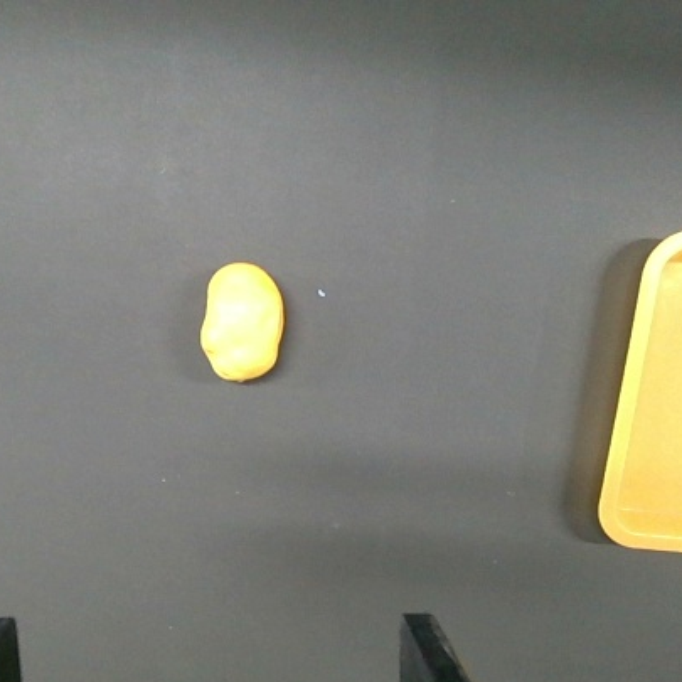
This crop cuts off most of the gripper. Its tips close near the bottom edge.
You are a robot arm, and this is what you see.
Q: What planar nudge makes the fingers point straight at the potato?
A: right by 0.1 inches; up by 4.3 inches
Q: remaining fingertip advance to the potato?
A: 13.8 inches
